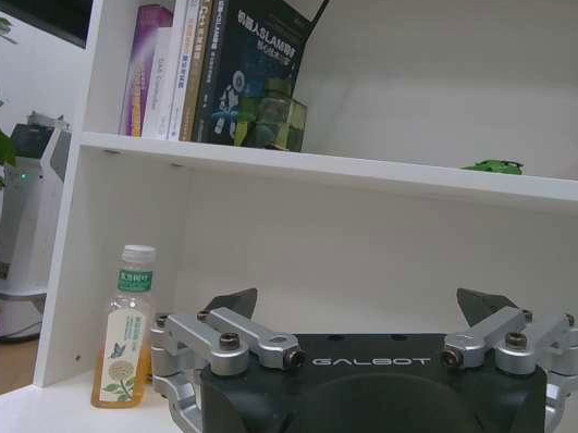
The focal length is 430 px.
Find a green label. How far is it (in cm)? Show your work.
Pixel: (132, 280)
Edges: (119, 280), (150, 282)
Size in pixels = √((150 − 119)² + (282 − 280)²) = 31 px
True size ≈ 3.8 cm
Depth = focal length × true size / size in pixels = 430 × 3.8 / 31 = 52.7 cm
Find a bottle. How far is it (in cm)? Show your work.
Pixel: (124, 355)
Edges: (115, 407), (145, 246)
Size in pixels = √((145 − 115)² + (407 − 246)²) = 164 px
True size ≈ 20.3 cm
Depth = focal length × true size / size in pixels = 430 × 20.3 / 164 = 53.2 cm
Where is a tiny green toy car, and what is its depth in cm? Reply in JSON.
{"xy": [506, 165], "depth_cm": 45.9}
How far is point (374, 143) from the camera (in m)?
0.685
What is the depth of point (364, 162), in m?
0.441
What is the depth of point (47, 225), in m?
2.505
